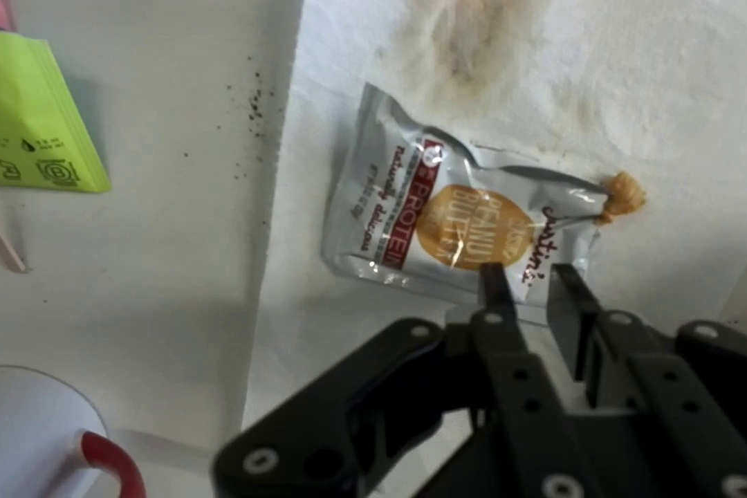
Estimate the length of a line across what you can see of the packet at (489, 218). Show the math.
Real size ≈ 9.8 cm
Endpoints: (340, 174), (590, 248)
Size in pixels = √((590 - 340)² + (248 - 174)²) = 261 px
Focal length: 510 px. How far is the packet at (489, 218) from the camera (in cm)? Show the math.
Depth = focal length × real size / size in pixels = 510 × 9.8 / 261 = 19.1 cm
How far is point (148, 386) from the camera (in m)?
0.228
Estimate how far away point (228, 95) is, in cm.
17.9
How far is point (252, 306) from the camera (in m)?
0.211
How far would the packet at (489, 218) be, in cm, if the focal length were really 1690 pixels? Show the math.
Depth = focal length × real size / size in pixels = 1690 × 9.8 / 261 = 63.5 cm
